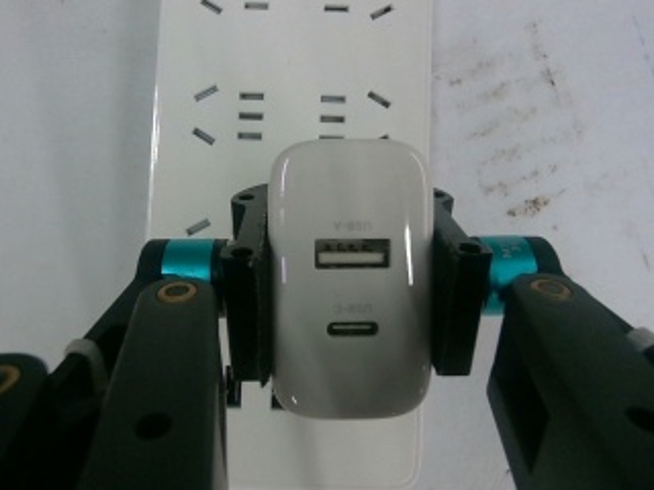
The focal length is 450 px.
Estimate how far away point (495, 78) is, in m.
0.168
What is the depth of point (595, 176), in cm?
16.6
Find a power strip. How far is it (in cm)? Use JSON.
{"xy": [285, 72], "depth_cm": 13.8}
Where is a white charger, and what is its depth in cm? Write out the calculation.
Position in the image: (352, 223)
Edge pixels: (350, 139), (350, 417)
Apparent span = 417 − 139 = 278 px
True span ≈ 6.0 cm
Depth = focal length × true span / apparent span = 450 × 6.0 / 278 = 9.7 cm
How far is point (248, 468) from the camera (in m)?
0.130
